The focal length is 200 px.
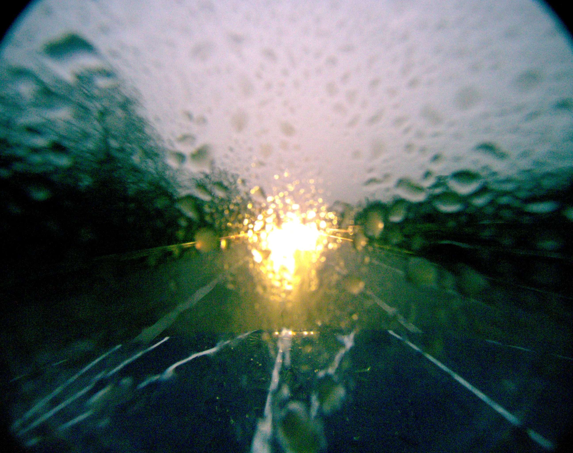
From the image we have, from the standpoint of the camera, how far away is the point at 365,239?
1778cm

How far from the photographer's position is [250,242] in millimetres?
22502

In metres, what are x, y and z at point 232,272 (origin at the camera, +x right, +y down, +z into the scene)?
(-2.12, 1.68, 7.80)

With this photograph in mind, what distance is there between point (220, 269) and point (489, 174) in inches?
3332

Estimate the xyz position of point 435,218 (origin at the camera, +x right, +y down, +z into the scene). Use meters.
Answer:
(44.88, -2.97, 60.94)

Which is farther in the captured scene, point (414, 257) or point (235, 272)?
point (414, 257)

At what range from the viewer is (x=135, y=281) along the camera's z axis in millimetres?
6839

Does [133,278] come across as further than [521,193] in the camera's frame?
No

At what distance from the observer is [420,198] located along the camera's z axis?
7234 centimetres

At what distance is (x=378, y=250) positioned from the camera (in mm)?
12038

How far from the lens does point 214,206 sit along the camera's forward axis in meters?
54.6

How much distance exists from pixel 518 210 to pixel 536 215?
3.42 m

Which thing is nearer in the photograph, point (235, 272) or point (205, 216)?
point (235, 272)

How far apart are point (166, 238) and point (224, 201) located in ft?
171

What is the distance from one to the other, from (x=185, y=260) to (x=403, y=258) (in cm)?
1120

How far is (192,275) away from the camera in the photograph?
751cm

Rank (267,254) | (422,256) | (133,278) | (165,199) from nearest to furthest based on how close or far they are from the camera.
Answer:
(133,278)
(422,256)
(267,254)
(165,199)

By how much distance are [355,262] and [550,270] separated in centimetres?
530

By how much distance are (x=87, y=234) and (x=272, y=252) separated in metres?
10.9

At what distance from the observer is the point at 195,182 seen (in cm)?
5617

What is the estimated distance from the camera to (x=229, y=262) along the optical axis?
1002 cm

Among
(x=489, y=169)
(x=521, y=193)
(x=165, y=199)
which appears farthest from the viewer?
(x=489, y=169)

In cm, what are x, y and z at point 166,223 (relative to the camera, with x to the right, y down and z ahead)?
(-1003, -41, 1664)
